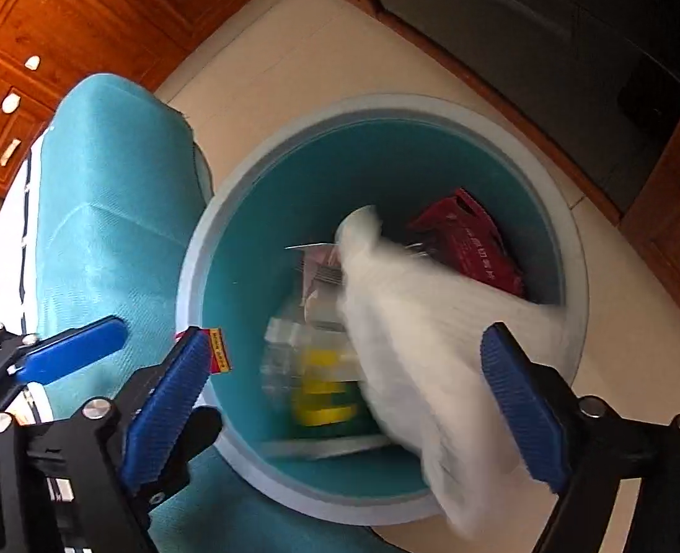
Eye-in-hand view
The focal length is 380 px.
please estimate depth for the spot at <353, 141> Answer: Estimated at 23.6 centimeters.
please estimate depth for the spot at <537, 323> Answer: Estimated at 15.0 centimeters.
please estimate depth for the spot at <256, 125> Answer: Estimated at 84.6 centimeters.
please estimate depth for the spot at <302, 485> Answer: Estimated at 17.8 centimeters.
